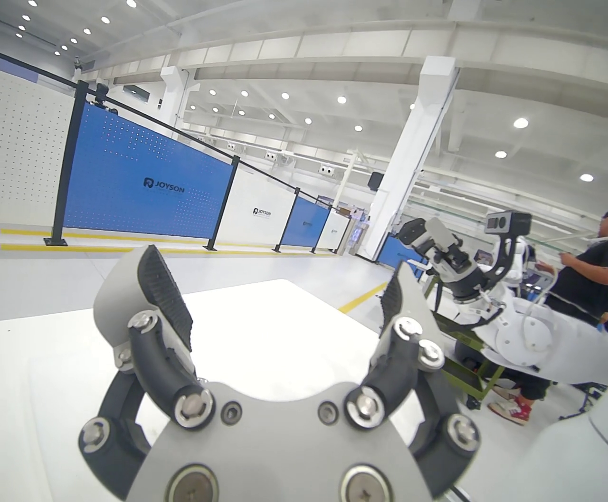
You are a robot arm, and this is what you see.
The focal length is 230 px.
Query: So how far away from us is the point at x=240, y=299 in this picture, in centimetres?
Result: 63.5 cm
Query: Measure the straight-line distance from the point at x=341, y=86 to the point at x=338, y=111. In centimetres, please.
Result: 99.9 cm
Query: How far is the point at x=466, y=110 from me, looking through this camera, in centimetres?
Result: 631.4 cm
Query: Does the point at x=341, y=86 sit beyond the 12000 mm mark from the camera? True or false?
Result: False
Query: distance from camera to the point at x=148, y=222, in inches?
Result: 83.3 in
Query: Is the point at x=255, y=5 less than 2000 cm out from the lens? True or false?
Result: True
